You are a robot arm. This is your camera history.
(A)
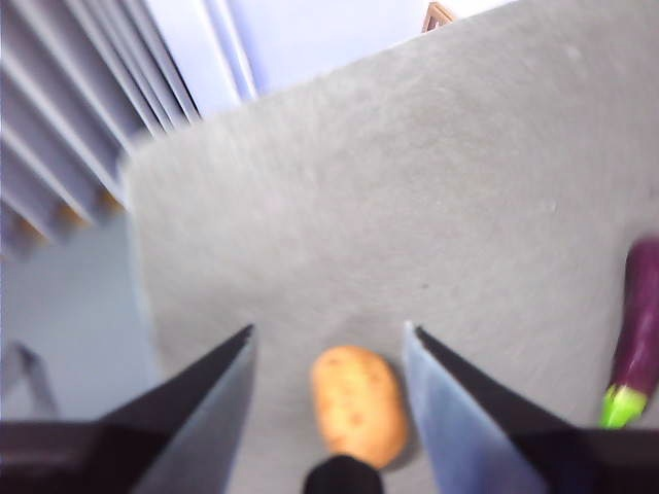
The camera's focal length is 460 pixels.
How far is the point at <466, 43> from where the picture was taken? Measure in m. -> I'd say 0.614 metres.
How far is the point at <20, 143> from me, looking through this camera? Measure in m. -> Its depth is about 1.196 metres.
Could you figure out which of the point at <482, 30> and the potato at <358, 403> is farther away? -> The point at <482, 30>.
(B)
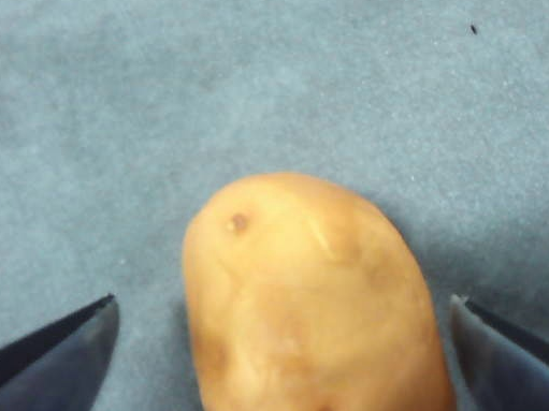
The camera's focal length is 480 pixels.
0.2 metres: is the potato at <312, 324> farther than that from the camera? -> Nope
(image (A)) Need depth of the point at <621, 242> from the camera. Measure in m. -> Around 0.427 metres.
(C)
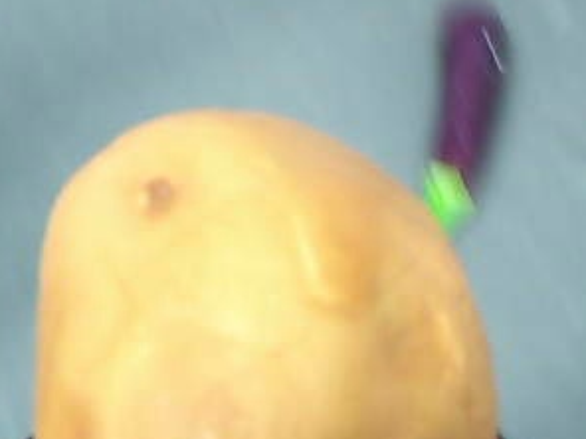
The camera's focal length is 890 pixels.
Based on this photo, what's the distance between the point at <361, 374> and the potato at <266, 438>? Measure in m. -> Just about 0.012 metres.
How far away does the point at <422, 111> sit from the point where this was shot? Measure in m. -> 0.596 metres from the camera.
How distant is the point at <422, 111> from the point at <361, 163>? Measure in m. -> approx 0.499 metres
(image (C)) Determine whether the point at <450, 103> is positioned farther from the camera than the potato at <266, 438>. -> Yep
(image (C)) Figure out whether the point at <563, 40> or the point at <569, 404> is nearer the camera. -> The point at <569, 404> is the nearer one.
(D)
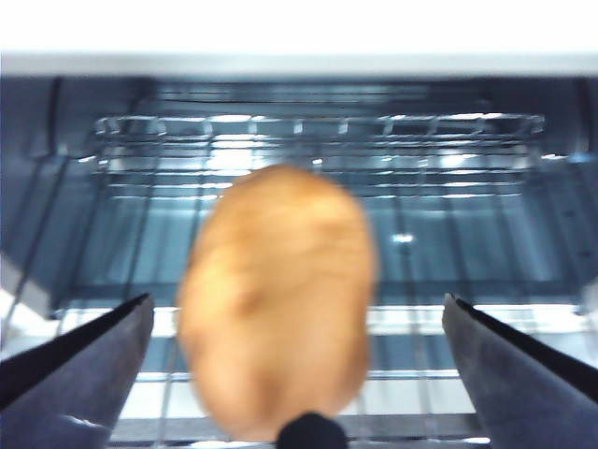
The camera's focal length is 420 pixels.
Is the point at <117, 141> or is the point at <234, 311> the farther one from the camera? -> The more distant is the point at <117, 141>.
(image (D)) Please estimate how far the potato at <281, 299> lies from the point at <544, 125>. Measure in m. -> About 0.185 metres.
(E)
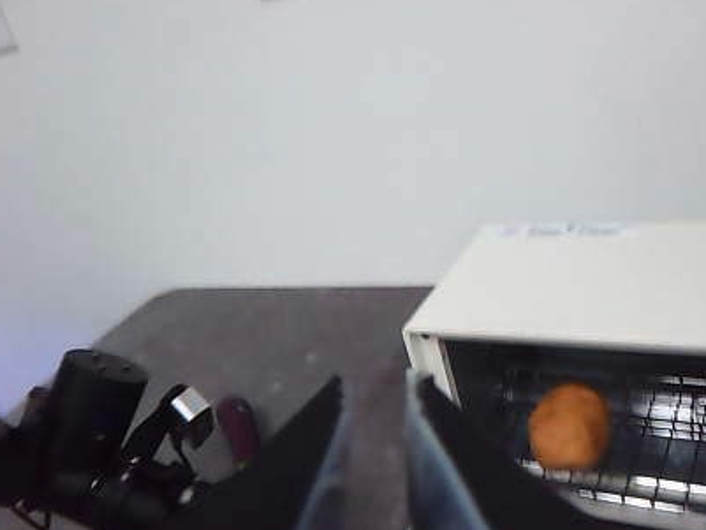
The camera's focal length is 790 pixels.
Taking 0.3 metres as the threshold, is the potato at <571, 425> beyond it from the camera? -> Yep
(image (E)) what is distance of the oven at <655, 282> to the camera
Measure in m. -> About 0.667 metres.
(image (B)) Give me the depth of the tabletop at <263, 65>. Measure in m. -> Depth: 0.187 metres.
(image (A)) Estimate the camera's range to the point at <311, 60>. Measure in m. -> Depth: 1.291 metres.
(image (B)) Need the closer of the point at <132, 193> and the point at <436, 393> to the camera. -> The nearer one is the point at <436, 393>.
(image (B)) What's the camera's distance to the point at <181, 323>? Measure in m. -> Around 0.162 metres.
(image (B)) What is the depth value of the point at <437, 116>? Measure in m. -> Roughly 0.177 metres.
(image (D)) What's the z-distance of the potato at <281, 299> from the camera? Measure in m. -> Roughly 0.136 metres from the viewpoint.
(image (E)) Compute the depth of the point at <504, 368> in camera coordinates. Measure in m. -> 0.828 metres.
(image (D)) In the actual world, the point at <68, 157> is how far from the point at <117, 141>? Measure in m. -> They're about 0.038 metres apart.
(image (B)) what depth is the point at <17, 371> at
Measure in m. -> The point at <17, 371> sits about 0.089 metres away.
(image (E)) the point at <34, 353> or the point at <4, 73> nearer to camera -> the point at <4, 73>
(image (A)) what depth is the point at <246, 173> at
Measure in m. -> The depth is 0.552 metres.
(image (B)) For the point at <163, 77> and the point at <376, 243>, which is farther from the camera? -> The point at <163, 77> is deeper.
